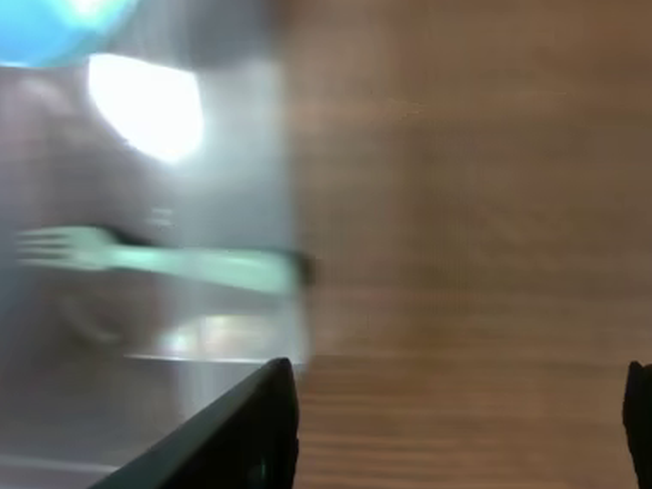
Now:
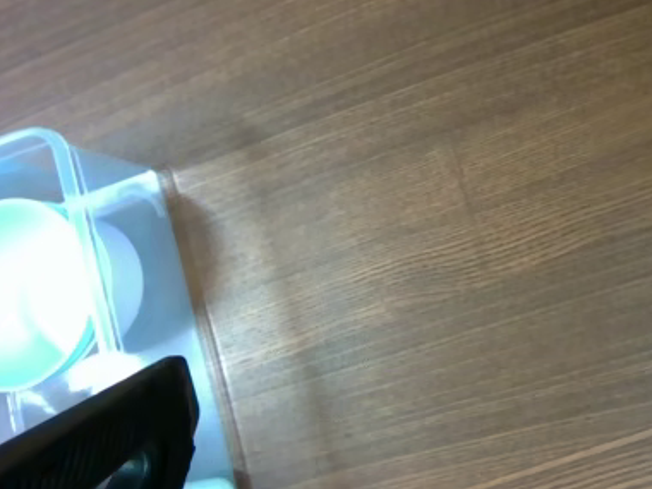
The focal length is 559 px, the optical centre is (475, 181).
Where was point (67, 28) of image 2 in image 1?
out of view
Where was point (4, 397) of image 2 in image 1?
[7, 81]
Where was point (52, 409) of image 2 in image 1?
[67, 112]
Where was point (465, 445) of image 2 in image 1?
[608, 301]
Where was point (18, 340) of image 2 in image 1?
[16, 3]
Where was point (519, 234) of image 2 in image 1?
out of view
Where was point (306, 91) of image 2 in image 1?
out of view
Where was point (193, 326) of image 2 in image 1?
[262, 49]
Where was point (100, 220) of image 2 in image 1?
out of view
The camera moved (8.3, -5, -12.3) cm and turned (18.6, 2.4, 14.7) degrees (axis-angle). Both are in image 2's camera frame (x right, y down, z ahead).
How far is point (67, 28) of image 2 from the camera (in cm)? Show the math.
Match in image 1: out of view, so can't triangulate
Estimated depth ≈ 44.5 cm
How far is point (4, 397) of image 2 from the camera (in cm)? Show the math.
Match in image 1: (7, 81)
Lens distortion: too large to triangulate
Estimated depth ≈ 41.6 cm
